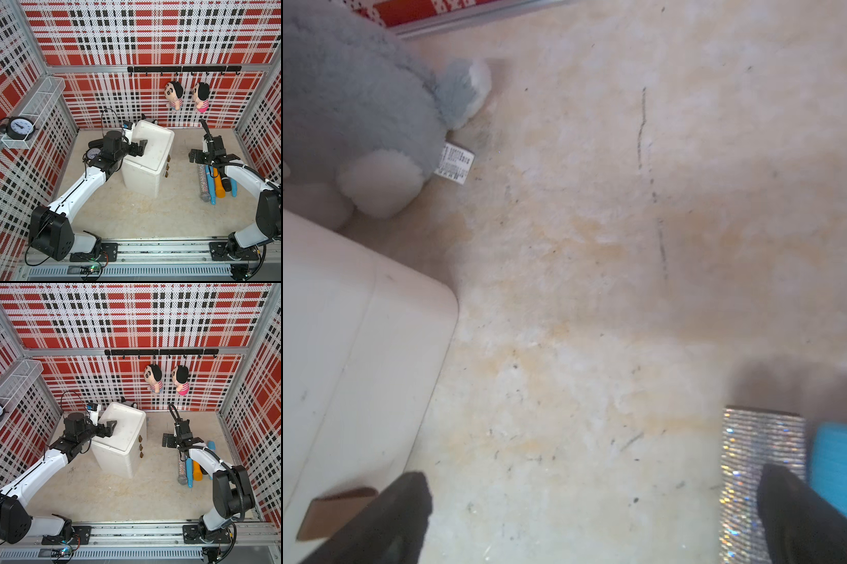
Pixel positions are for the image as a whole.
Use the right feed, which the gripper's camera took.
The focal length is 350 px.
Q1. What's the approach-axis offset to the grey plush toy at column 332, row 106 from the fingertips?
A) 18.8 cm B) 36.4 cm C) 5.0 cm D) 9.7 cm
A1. A) 18.8 cm

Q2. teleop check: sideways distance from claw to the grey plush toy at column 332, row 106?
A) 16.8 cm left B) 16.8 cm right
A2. A) 16.8 cm left

